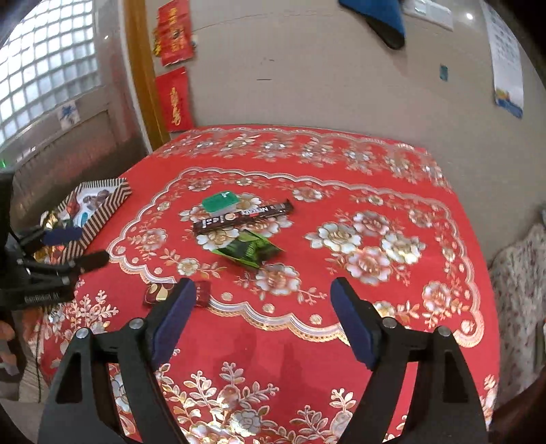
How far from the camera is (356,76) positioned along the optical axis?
17.26 inches

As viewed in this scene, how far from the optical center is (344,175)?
376 mm

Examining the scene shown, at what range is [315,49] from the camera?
1.393 ft

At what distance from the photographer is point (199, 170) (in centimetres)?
43.4

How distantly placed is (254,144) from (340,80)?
32.0cm

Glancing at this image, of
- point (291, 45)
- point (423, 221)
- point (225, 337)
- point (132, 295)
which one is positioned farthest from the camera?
point (291, 45)

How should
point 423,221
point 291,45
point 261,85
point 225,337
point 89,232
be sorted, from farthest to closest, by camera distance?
point 261,85, point 291,45, point 89,232, point 423,221, point 225,337

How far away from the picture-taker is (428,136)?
1.469 ft

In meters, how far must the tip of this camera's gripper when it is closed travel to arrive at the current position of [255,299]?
0.10

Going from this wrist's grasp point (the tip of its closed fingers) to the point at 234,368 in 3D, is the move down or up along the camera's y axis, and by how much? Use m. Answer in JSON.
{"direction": "down", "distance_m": 0.096}

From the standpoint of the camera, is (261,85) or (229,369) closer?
(229,369)

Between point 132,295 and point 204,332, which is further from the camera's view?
point 132,295

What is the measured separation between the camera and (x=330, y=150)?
0.46 metres

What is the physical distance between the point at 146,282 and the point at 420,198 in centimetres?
46.5

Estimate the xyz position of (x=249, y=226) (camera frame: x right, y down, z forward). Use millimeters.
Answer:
(-17, 4, 296)

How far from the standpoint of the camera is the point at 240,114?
0.65 meters

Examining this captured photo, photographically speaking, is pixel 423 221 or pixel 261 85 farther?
pixel 261 85

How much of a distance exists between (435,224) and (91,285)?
1.802ft

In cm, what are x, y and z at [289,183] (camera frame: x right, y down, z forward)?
(4.8, -7.1, 36.6)

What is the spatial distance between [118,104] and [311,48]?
2.290ft

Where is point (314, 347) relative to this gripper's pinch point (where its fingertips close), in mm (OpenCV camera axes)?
(48, 79, 39)

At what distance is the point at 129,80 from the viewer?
1.787 feet

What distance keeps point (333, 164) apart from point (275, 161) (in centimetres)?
12.4

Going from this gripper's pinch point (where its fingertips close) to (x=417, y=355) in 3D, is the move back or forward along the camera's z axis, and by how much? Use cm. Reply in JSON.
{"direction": "back", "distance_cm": 7.5}

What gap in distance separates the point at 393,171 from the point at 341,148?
0.470 feet

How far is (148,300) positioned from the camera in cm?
20.8

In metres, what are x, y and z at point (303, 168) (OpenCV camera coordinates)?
(0.083, -0.110, 0.404)
